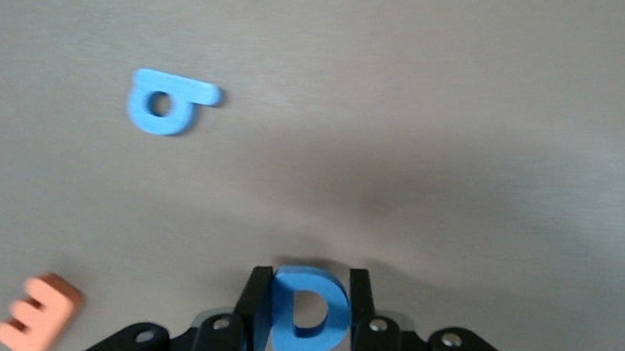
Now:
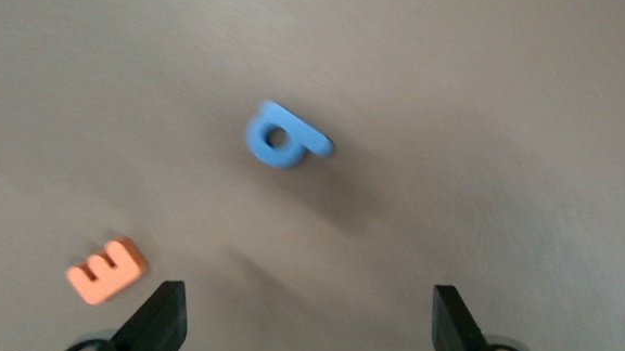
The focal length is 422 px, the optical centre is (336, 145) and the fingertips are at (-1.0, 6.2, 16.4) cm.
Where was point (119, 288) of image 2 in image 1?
[56, 331]
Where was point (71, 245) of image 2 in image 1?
out of view
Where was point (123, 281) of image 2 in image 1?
[56, 322]
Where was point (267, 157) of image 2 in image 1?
[157, 128]
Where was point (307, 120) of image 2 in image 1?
[189, 75]
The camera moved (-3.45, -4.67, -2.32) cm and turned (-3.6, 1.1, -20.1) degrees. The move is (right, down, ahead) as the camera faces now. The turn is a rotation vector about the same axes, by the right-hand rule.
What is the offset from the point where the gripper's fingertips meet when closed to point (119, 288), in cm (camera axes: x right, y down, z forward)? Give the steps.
Match in image 1: (56, 331)
Lens distortion: small
Without the rotation = (56, 331) rotated by (3.6, -1.1, 20.1) degrees = (7, 196)
Parallax in x = 7 − 119 = -112 px
Pixels from centre = 7 − 336 = -329 px
Depth = (focal length × move right − pixels from centre × move ahead) / parallax = (422 × (-3.45) − (-329) × (-2.32)) / (-112) = (-1455.9 − 763.28) / (-112) = -2219.18 / (-112) = 19.8 cm
Right of the camera = (x − centre x) × depth / focal length = (119 − 336) × 19.8 / 422 = -10.2 cm
Down from the camera = (y − centre y) × depth / focal length = (288 − 145) × 19.8 / 422 = 6.7 cm
Offset = (right, down, depth) − fingertips = (-10.2, 6.7, 19.8) − (-1.0, 6.2, 16.4) = (-9.2, 0.5, 3.4) cm
Between the fingers? no
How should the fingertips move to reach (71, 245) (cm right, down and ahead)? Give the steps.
Match in image 1: out of view, so can't triangulate
Estimated depth ≈ 20.1 cm
Right of the camera ≈ -12.8 cm
Down from the camera ≈ 4.8 cm
Offset = (right, down, depth) − fingertips = (-12.8, 4.8, 20.1) − (-1.0, 6.2, 16.4) = (-11.8, -1.4, 3.7) cm
Between the fingers? no
